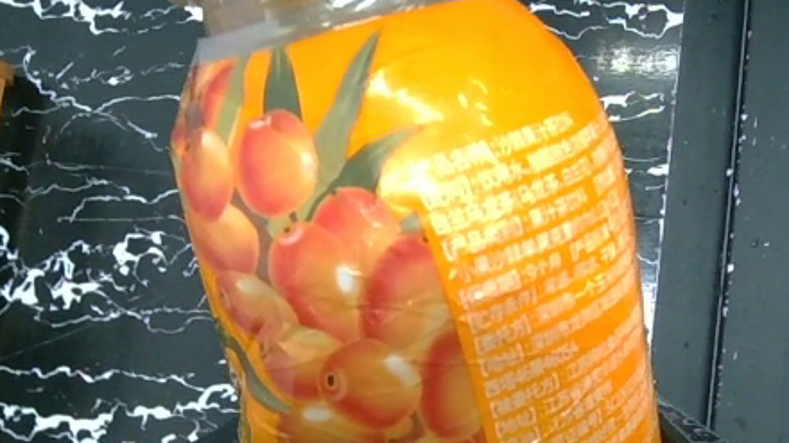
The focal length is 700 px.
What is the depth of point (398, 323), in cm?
7.4
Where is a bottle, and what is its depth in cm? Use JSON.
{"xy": [397, 155], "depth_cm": 7.2}
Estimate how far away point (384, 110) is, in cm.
7.2
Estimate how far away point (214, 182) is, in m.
0.08
